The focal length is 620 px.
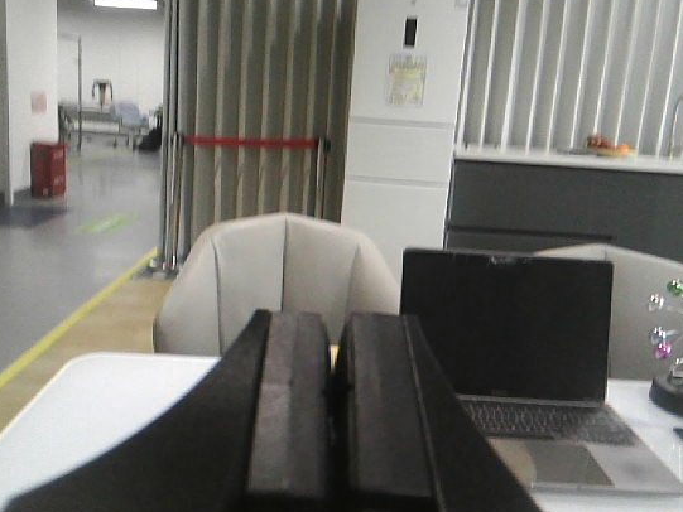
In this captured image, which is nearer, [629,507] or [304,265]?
[629,507]

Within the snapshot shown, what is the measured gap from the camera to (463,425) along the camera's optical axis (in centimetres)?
8.5

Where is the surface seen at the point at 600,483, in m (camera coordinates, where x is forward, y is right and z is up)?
(0.715, 0.288, -0.253)

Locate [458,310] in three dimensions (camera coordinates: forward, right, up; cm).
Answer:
(89.0, 16.7, -7.8)

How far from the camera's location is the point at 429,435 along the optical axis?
8.2 centimetres

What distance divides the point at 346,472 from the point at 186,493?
1.9 cm

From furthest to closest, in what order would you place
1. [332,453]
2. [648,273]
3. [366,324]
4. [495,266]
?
1. [648,273]
2. [495,266]
3. [366,324]
4. [332,453]

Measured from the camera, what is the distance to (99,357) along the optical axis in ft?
3.132

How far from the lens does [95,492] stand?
65 mm

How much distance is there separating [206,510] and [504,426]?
80.8 centimetres

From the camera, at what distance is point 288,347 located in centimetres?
10.3

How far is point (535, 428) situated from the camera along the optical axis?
823 millimetres

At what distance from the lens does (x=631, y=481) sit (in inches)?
28.55

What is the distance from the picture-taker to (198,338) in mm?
1167

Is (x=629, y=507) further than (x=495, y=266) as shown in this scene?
No

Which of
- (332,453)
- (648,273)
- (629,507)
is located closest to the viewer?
(332,453)

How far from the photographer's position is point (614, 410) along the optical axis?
88.6 centimetres

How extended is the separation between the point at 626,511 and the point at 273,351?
0.712 metres

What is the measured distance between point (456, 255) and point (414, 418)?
81.3cm

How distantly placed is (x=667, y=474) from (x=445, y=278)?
1.145 ft

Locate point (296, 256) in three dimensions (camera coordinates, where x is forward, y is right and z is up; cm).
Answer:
(127.6, -9.4, -0.1)

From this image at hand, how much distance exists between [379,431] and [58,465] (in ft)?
2.326
